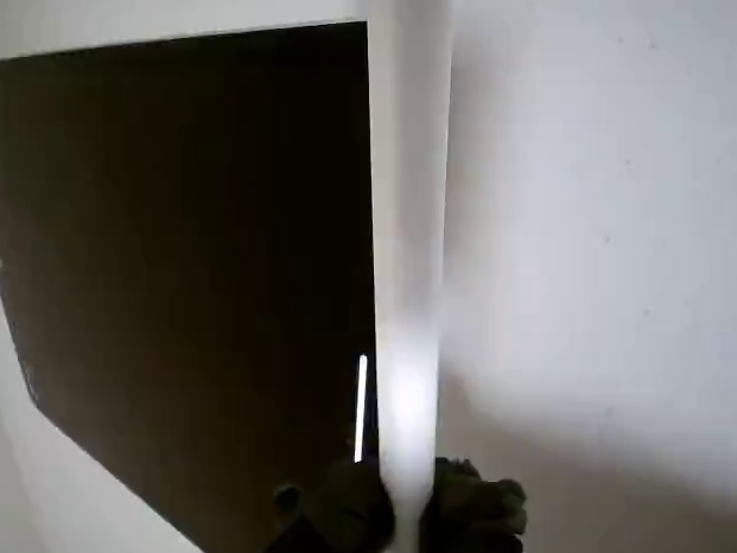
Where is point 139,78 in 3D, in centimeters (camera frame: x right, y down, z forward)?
(-6.8, -5.9, 12.2)

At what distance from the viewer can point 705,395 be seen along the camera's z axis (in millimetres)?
95

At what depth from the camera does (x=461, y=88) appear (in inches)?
4.08

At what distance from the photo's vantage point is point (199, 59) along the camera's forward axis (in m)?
0.11

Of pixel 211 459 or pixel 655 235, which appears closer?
pixel 655 235

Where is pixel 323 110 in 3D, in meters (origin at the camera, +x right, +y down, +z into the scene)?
(-0.010, -0.035, 0.090)

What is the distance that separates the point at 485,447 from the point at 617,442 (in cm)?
3.5

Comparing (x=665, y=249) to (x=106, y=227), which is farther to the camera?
(x=106, y=227)

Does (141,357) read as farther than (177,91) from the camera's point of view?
Yes

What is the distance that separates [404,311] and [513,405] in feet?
0.22

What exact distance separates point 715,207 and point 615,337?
33mm

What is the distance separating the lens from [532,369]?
0.11m

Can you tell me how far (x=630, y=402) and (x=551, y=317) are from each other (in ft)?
0.09

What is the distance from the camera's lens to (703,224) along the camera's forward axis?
0.09 metres

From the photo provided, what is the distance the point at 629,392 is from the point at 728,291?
3.0 cm

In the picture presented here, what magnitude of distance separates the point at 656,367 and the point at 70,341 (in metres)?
0.25

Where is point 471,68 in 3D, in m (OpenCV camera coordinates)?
(0.024, -0.048, 0.101)

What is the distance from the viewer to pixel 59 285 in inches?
7.62

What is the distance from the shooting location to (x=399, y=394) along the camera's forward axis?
2.94 inches

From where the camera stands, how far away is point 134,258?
14.8 centimetres

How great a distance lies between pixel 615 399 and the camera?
4.11 inches
